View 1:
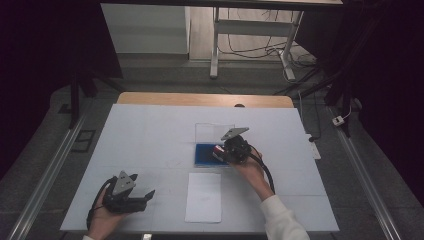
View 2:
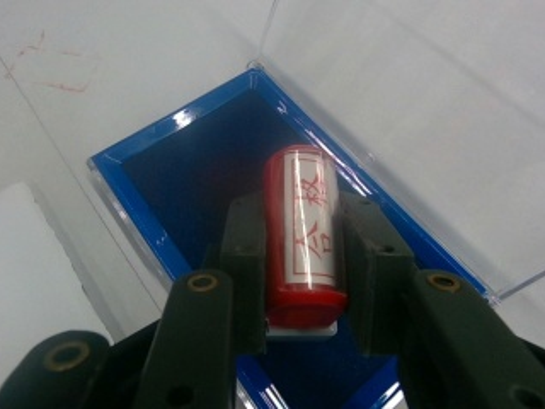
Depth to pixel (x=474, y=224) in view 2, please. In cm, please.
~15.6 centimetres.
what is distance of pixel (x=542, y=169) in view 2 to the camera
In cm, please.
~16.9 centimetres.
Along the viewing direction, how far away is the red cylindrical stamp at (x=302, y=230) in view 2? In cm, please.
~8.8 centimetres.
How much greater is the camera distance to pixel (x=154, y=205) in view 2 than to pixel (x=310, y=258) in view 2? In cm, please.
~5.2 centimetres.
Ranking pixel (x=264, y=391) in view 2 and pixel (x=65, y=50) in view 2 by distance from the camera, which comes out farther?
Pixel (x=65, y=50) in view 2.
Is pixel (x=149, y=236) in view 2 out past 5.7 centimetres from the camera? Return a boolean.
True
